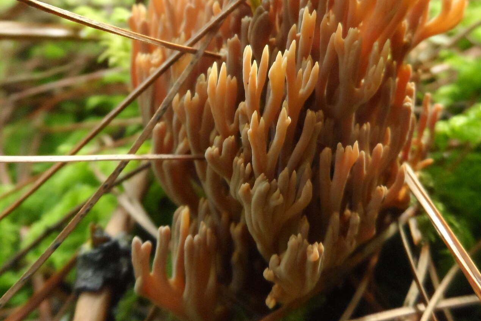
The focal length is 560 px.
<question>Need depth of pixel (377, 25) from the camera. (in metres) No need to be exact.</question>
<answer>The depth is 0.08 metres.</answer>
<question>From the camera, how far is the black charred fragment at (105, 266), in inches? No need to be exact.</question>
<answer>Its depth is about 3 inches.</answer>
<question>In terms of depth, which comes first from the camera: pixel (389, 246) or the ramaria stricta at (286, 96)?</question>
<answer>The nearer one is the ramaria stricta at (286, 96).</answer>
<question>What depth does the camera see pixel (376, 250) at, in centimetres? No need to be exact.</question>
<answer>Looks like 9 centimetres.</answer>
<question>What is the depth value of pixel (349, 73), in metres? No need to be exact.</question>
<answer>Pixel (349, 73) sits about 0.08 metres away.</answer>
